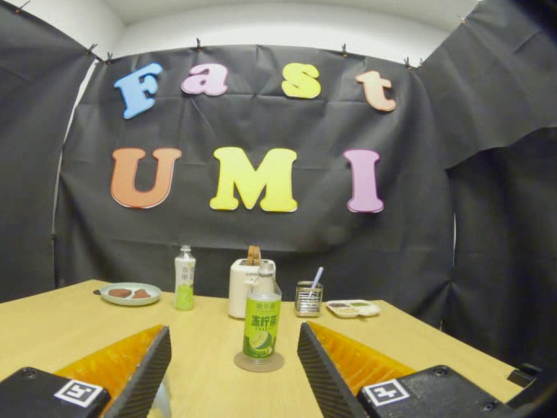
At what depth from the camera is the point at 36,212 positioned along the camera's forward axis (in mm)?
746

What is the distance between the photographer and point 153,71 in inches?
41.06

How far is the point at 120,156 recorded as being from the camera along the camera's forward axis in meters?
0.96

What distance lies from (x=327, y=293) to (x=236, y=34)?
1.59 m

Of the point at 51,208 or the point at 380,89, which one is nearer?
the point at 51,208

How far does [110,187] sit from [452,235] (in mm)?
1497

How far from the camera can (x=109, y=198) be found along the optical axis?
927 mm

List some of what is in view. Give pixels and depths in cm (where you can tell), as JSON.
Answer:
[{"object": "green label", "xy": [261, 323], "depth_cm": 40.7}, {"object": "white toaster", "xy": [243, 287]}, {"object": "straw", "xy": [318, 276]}, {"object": "small tray", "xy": [353, 307], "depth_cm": 74.1}, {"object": "round coaster", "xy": [259, 363], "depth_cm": 40.0}]

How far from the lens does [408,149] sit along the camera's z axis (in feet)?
3.46

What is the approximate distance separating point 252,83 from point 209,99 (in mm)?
218

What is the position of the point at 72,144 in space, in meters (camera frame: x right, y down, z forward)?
(-0.950, -0.374, 0.915)

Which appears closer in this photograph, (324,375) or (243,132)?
(324,375)

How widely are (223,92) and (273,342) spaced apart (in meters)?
1.11

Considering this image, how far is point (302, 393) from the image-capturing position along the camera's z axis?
305mm

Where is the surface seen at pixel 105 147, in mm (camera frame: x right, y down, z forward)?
(-758, -336, 958)

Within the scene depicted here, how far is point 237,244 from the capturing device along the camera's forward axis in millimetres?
960

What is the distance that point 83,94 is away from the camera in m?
0.96

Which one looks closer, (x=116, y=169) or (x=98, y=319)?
(x=98, y=319)
